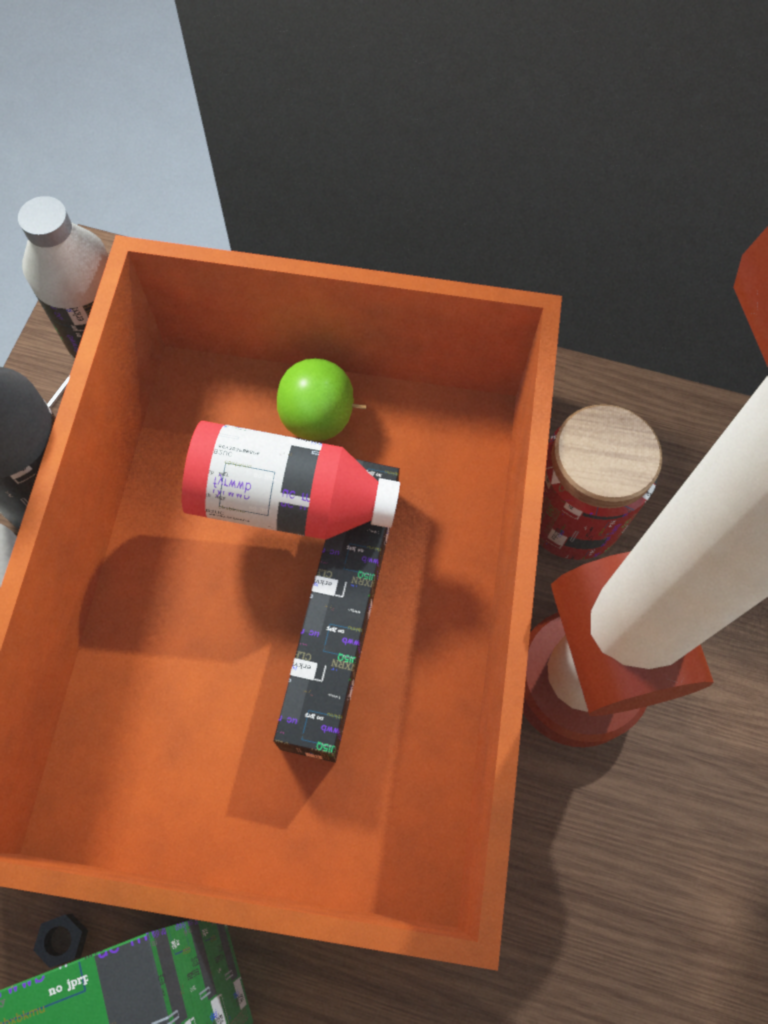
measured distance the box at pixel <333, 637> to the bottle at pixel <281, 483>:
11 cm
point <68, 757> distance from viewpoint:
58 cm
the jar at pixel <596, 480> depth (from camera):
55 cm
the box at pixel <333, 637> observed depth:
57 cm
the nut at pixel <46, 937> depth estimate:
54 cm
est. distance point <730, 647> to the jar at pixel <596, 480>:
18 cm
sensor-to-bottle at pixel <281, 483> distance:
54 cm
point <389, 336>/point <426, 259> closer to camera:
point <389, 336>
